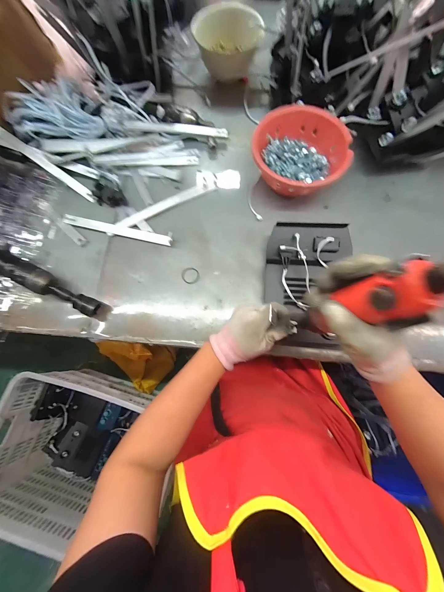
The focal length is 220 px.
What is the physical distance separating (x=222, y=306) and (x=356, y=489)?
28.8 cm

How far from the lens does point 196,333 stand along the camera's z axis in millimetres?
391

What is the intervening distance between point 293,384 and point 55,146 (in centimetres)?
67.8

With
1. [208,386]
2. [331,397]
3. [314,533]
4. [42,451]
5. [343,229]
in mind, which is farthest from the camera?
[42,451]

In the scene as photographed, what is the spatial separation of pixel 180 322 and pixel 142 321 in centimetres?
6.6

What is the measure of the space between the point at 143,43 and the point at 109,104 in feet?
0.423

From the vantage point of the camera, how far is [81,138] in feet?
1.467

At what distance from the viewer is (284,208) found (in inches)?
18.10

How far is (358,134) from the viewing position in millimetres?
486

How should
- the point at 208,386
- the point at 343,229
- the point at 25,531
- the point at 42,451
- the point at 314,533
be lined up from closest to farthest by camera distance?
1. the point at 314,533
2. the point at 208,386
3. the point at 343,229
4. the point at 25,531
5. the point at 42,451

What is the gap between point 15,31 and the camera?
0.422 metres

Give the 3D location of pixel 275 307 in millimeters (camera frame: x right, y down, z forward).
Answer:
(73, 16, 299)

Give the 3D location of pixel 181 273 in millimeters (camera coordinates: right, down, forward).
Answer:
(-76, -43, 415)

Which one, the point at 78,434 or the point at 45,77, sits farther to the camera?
the point at 78,434

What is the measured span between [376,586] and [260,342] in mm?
217

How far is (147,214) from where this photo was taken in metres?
0.441

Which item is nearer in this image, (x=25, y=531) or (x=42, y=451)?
(x=25, y=531)

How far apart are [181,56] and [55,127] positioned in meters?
0.367

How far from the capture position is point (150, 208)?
444 millimetres

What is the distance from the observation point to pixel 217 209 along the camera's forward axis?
17.33 inches

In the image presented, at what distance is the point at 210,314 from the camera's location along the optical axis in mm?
395

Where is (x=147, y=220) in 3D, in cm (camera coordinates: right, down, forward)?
(-14.8, -15.0, 43.9)

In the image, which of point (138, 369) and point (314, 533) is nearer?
point (314, 533)
